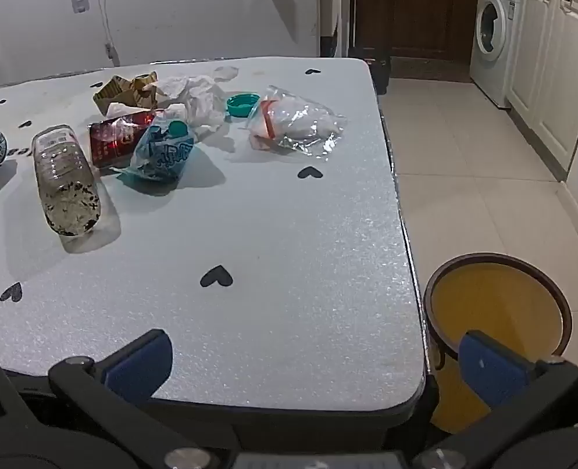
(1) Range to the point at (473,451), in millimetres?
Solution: I'd say 60 mm.
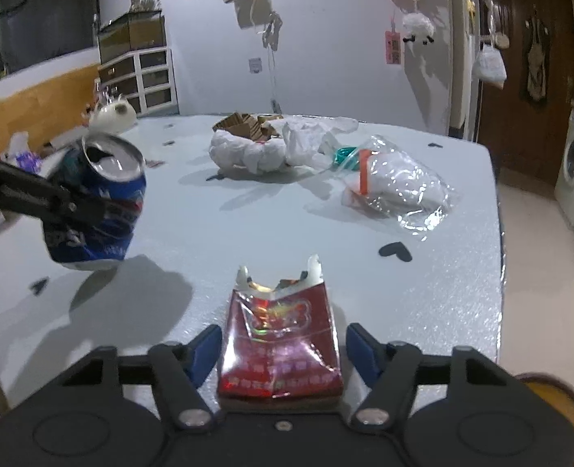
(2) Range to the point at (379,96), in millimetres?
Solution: I'd say 829 mm.
